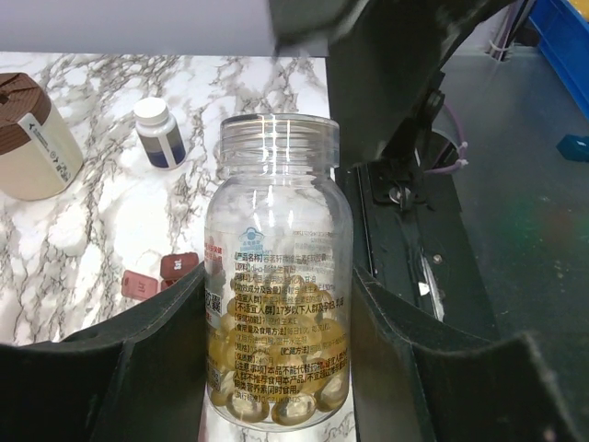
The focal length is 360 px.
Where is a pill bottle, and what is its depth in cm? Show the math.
Position in the image: (279, 226)
Edge pixels: (206, 273), (351, 273)
Apparent span = 351 − 206 = 145 px
Physical span ≈ 4.5 cm
Distance from the camera = focal length × physical span ÷ apparent span = 360 × 4.5 ÷ 145 = 11.2 cm
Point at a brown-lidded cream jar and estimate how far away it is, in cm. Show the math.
Position in the image: (41, 160)
Edge pixels: (41, 87), (41, 198)
Apparent span = 198 − 87 = 111 px
Physical span ≈ 13.5 cm
Distance from the camera = focal length × physical span ÷ apparent span = 360 × 13.5 ÷ 111 = 43.8 cm
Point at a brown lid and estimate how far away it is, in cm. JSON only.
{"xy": [23, 97], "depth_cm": 40.8}
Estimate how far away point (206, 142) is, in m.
0.530
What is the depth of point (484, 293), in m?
0.401
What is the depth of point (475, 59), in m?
0.674
